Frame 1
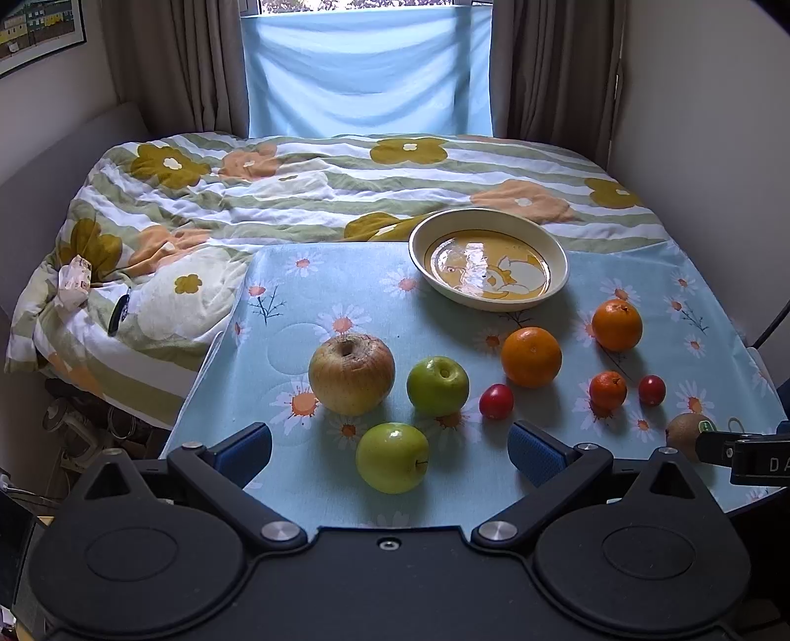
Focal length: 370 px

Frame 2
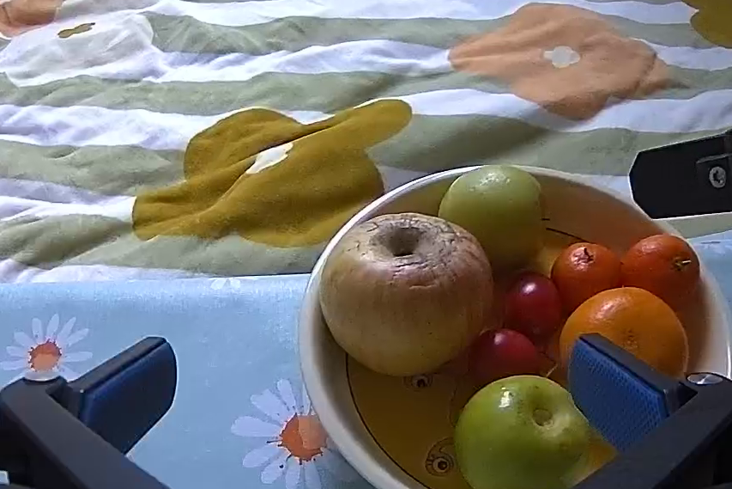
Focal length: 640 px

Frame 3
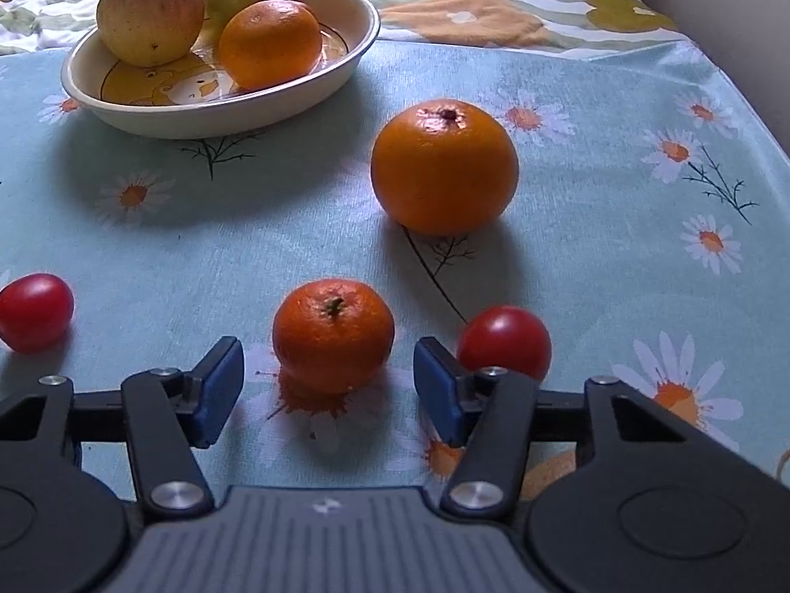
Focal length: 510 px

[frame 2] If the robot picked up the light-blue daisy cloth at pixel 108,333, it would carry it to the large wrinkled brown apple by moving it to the right in the frame.
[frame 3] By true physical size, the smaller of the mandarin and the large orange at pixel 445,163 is the mandarin.
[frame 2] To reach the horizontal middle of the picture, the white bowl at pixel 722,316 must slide left.
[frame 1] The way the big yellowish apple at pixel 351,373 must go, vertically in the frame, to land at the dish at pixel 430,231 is up.
